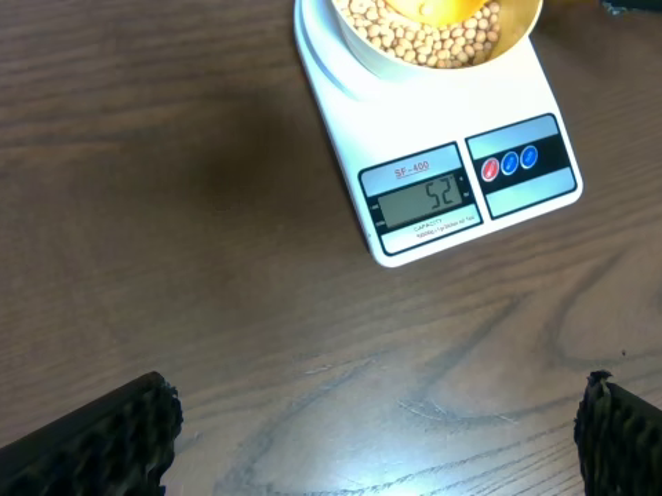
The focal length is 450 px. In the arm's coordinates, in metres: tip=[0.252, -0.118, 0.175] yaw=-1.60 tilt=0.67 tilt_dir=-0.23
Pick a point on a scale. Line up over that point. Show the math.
Scale: at (458, 163)
Spot straight below the gripper: (334, 361)
Offset right in the image ≈ 0.072 m
Offset up in the image ≈ 0.122 m
Image right, in the arm's axes = (cos(yaw), sin(yaw)) = (cos(-1.60), sin(-1.60)) = (-0.029, -1.000)
Image up, in the arm's axes = (-sin(yaw), cos(yaw)) = (1.000, -0.029)
Move = offset right * image right + offset up * image up = 0.072 * (-0.029, -1.000) + 0.122 * (1.000, -0.029) = (0.120, -0.076) m
New position = tip + move = (0.252, -0.118) + (0.120, -0.076) = (0.372, -0.194) m
Distance to move = sqrt(0.120^2 + (-0.076)^2) = 0.142 m
Lined up before moving (within 0.02 m)? 0.142 >= 0.02, so no
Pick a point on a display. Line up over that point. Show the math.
Display: at (430, 197)
Spot straight below the gripper: (334, 361)
Offset right in the image ≈ 0.056 m
Offset up in the image ≈ 0.101 m
Image right, in the arm's axes = (cos(yaw), sin(yaw)) = (cos(-1.60), sin(-1.60)) = (-0.029, -1.000)
Image up, in the arm's axes = (-sin(yaw), cos(yaw)) = (1.000, -0.029)
Move = offset right * image right + offset up * image up = 0.056 * (-0.029, -1.000) + 0.101 * (1.000, -0.029) = (0.099, -0.059) m
New position = tip + move = (0.252, -0.118) + (0.099, -0.059) = (0.351, -0.177) m
Distance to move = sqrt(0.099^2 + (-0.059)^2) = 0.115 m
Lined up before moving (within 0.02 m)? 0.115 >= 0.02, so no
